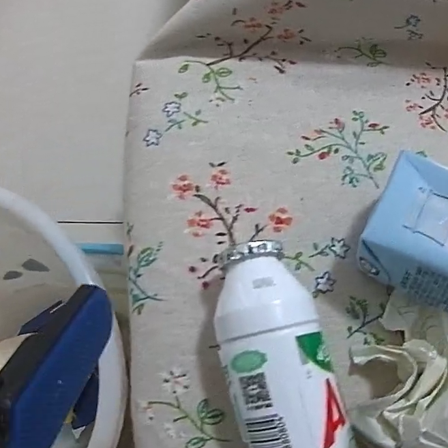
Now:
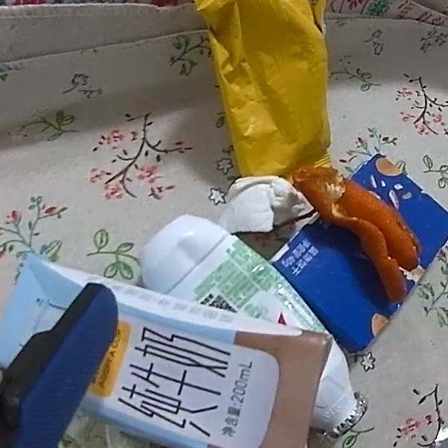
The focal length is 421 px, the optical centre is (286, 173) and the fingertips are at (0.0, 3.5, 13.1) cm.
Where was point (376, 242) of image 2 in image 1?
out of view
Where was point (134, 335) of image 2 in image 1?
out of view
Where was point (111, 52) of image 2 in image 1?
[443, 6]
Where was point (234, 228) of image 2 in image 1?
out of view
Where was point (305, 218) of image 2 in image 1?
out of view
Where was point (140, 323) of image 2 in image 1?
out of view
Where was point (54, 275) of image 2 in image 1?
[440, 169]
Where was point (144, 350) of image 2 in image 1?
out of view
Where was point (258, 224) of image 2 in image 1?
out of view
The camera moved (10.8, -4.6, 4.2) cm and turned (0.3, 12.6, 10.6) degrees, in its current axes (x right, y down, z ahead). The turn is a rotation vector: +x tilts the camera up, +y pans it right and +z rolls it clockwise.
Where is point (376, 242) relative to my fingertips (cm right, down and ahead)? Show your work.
In image 1: out of view, so can't triangulate
Estimated depth ≈ 17.6 cm
Right of the camera = (x - centre x) * depth / focal length = (376 - 286) * 17.6 / 421 = 3.8 cm
Down from the camera = (y - centre y) * depth / focal length = (242 - 173) * 17.6 / 421 = 2.9 cm
Offset = (right, down, depth) - fingertips = (3.8, 2.9, 17.6) - (0.0, 3.5, 13.1) = (3.8, -0.6, 4.5) cm
Between the fingers? no
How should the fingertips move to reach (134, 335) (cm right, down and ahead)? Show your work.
In image 1: out of view, so can't triangulate
Estimated depth ≈ 12.3 cm
Right of the camera ≈ -4.9 cm
Down from the camera ≈ 5.3 cm
Offset = (right, down, depth) - fingertips = (-4.9, 5.3, 12.3) - (0.0, 3.5, 13.1) = (-4.9, 1.8, -0.8) cm
Between the fingers? maybe
